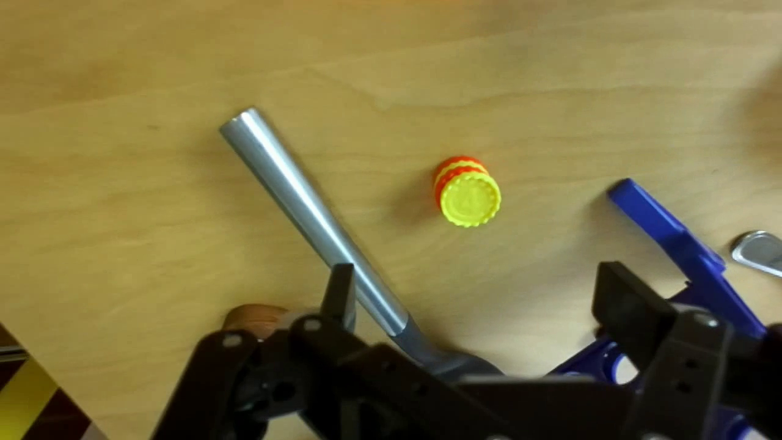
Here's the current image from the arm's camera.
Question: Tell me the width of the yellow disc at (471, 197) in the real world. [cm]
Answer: Around 3.0cm

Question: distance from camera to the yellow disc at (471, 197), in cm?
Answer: Around 22.8cm

